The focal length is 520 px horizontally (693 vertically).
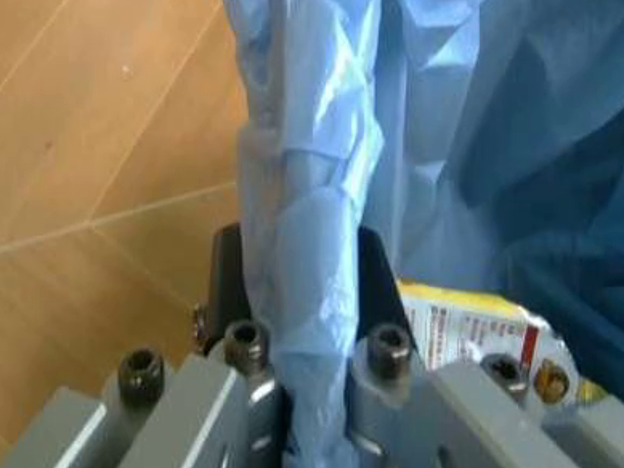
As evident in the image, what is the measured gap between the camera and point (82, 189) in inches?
17.33

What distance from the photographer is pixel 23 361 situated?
1.275 feet

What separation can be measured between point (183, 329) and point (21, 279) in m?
0.142

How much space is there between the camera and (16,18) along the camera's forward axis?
48.7 centimetres

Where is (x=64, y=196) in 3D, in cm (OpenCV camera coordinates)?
(-22.0, -2.5, 43.6)

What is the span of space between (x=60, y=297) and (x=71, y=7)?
0.775ft

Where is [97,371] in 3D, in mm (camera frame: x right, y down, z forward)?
(-171, 82, 395)

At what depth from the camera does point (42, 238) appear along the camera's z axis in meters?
0.421

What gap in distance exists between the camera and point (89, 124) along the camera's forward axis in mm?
461

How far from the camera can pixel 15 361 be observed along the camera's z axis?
0.388m

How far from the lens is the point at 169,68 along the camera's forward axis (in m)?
0.490

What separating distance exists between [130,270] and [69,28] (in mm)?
212

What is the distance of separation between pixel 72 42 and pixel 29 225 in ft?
0.499

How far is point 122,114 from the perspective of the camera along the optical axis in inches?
18.43

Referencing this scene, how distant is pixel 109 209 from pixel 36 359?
112 mm

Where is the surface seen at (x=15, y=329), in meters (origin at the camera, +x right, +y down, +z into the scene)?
(-0.242, 0.059, 0.395)

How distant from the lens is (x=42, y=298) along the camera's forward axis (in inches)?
15.98

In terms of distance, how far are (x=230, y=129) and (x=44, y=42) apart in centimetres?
20.2
